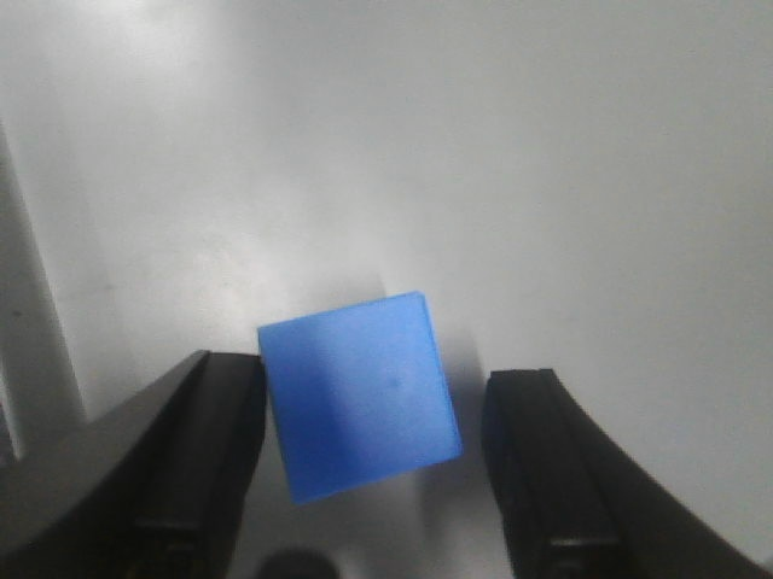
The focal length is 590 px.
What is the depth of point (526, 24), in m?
0.188
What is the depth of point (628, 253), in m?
0.185
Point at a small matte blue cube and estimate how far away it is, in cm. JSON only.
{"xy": [360, 401], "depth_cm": 12.3}
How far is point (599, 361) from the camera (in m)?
0.174
